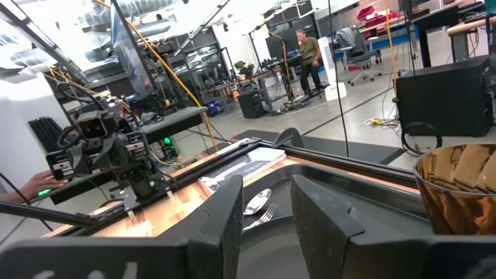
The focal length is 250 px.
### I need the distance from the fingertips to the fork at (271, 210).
approximately 14.6 inches

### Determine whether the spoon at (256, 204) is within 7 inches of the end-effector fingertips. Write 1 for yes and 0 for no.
0

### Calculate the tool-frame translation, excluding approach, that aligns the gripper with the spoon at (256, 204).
0.4 inches to the right; 9.1 inches down

